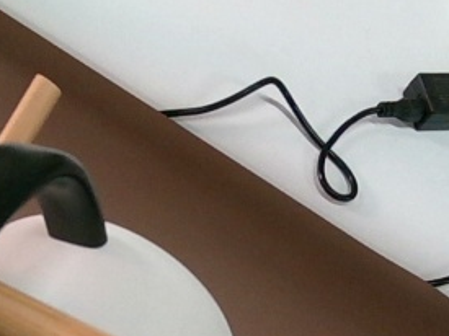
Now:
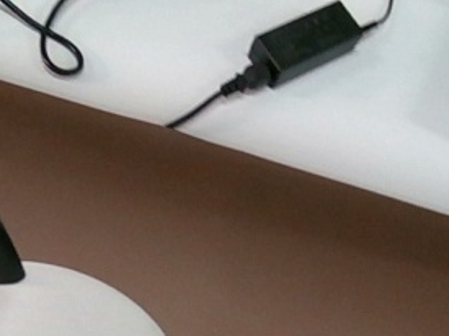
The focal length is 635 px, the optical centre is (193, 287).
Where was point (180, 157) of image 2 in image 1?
[434, 317]
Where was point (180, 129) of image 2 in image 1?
[440, 289]
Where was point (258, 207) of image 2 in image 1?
out of view
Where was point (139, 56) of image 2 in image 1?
[409, 199]
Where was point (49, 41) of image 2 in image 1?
[328, 161]
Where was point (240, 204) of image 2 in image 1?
out of view
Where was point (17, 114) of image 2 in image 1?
[287, 228]
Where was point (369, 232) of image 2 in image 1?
out of view
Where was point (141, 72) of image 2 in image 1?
[408, 217]
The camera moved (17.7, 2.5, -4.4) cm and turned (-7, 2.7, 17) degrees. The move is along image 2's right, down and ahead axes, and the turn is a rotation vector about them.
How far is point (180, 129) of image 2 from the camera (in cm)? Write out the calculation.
In image 1: (440, 289)
Lens distortion: small
Without the rotation = (440, 289) rotated by (7, -2.7, -17) degrees = (388, 145)
Disparity in x = 388 - 180 = 208 px
Pixels from centre = 388 - 193 = 195 px
Depth = (focal length · move right - pixels from centre · move ahead) / disparity = (635 · 17.7 - 195 · (-4.4)) / 208 = (11239.5 - (-858)) / 208 = 12097.5 / 208 = 58.2 cm
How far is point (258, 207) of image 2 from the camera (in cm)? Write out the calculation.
In image 1: out of view, so can't triangulate
Depth by eye ≈ 55.9 cm
